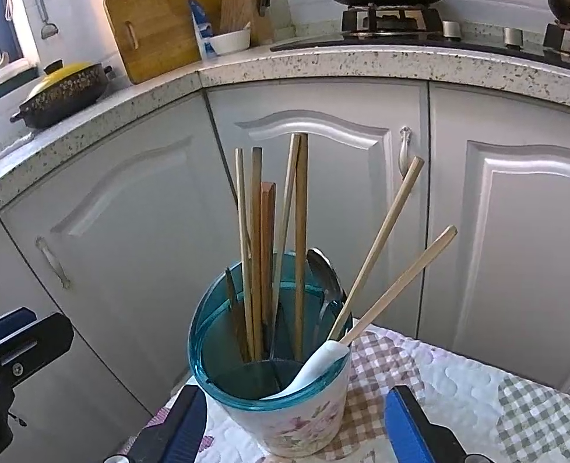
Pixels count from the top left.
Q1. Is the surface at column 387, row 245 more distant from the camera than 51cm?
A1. yes

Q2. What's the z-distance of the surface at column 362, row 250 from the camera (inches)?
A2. 28.5in

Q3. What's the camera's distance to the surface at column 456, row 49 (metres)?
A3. 0.432m

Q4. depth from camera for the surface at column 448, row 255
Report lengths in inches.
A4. 23.5in

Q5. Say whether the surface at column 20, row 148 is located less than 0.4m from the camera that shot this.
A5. no

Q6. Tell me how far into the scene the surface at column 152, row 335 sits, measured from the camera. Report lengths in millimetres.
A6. 727mm

